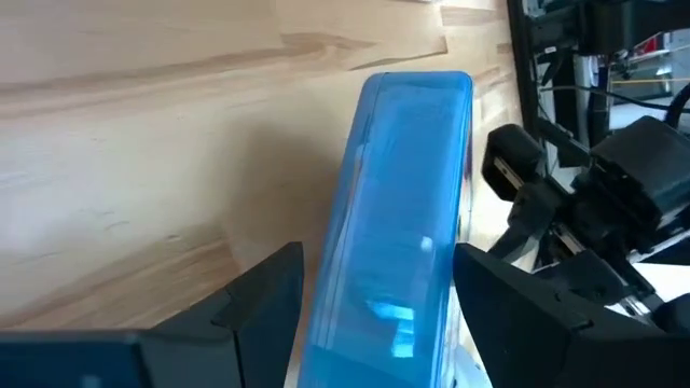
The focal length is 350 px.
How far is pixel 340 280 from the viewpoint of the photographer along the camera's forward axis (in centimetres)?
10.1

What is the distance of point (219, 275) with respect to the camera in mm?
138

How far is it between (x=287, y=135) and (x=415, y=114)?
0.073 meters

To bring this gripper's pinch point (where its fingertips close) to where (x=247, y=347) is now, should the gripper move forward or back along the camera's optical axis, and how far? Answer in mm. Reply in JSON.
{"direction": "back", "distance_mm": 47}

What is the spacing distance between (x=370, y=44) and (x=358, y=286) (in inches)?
7.16

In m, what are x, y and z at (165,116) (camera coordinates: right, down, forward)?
(-0.065, -0.028, 0.123)

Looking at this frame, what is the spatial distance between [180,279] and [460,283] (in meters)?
0.096

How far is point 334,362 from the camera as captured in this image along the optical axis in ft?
0.306

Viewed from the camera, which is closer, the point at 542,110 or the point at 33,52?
the point at 33,52

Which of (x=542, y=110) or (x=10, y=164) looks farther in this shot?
(x=542, y=110)

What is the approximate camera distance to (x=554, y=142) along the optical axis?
56.1 centimetres

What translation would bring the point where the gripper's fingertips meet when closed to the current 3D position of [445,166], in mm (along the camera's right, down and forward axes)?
(21, -29, 0)

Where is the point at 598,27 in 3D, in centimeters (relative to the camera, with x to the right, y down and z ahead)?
(33.9, -22.9, 46.6)

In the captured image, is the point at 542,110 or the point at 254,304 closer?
the point at 254,304

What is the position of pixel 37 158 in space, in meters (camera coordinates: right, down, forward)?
(-0.085, -0.010, 0.095)

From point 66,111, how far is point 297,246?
7.7cm

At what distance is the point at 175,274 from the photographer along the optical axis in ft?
0.407

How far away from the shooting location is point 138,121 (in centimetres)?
11.6

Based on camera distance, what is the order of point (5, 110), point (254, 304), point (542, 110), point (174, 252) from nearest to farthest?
point (254, 304)
point (5, 110)
point (174, 252)
point (542, 110)

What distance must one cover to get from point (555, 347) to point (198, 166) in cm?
12.3

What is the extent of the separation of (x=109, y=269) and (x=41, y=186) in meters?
0.030

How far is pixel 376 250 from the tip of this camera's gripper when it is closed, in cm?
0.8

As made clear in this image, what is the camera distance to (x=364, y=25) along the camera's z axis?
225 mm

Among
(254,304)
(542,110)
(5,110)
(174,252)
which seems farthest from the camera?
(542,110)

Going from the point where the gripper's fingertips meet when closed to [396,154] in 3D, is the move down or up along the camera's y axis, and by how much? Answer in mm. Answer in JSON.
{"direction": "up", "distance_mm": 33}

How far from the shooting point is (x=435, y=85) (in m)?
0.122

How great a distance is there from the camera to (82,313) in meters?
0.102
